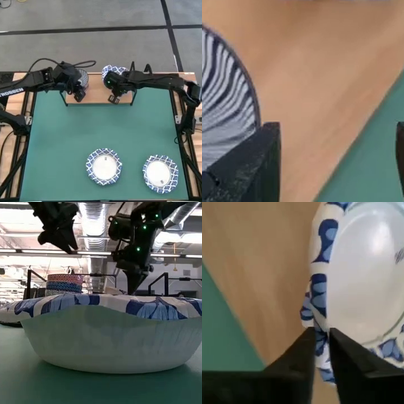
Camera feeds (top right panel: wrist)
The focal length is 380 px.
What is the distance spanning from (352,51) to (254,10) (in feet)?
0.32

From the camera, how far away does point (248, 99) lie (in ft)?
0.60

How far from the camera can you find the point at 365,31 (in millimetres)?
347

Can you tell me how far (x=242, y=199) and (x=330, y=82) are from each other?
0.887 ft

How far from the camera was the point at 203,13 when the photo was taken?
0.34 metres

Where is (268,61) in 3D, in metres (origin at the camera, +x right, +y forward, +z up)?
(-0.030, 0.336, 0.035)

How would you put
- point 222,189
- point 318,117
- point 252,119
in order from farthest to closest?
point 318,117 → point 252,119 → point 222,189

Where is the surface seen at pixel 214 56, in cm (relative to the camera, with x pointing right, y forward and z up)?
(-4.5, 19.2, 2.3)

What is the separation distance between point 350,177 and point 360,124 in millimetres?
56

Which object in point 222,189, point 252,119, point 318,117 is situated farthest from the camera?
point 318,117

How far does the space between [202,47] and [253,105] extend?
0.137 feet

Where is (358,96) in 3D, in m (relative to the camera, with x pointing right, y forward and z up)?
(0.047, 0.328, 0.004)

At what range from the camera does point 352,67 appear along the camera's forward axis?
0.34m

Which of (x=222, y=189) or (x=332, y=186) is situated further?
(x=332, y=186)

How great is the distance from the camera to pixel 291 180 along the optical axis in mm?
305

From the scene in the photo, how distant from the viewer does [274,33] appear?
0.34 meters

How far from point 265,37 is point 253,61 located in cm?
2.6

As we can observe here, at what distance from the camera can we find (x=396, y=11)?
0.35 m

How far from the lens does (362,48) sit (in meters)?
0.34

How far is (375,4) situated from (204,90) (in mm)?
213

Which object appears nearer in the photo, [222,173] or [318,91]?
[222,173]

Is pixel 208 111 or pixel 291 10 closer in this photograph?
pixel 208 111

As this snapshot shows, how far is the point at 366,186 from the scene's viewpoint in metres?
0.34
